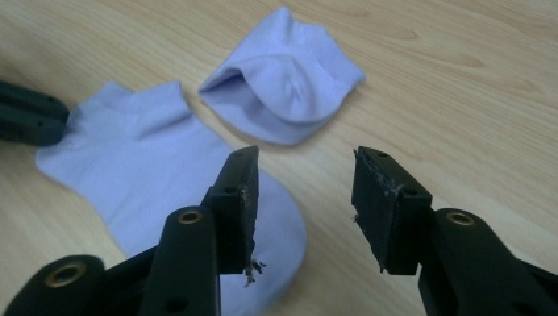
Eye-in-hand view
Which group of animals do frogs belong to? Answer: Frogs belong to the amphibians.
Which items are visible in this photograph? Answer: A flat sock, a bunched-up sock, dark gripper parts and a wooden surface are visible.
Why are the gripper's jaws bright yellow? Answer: They are black, not yellow.
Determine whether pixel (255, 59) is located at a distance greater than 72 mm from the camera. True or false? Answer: True
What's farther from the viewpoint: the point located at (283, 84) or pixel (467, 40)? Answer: pixel (467, 40)
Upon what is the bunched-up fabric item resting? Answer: On a wood-grain surface.
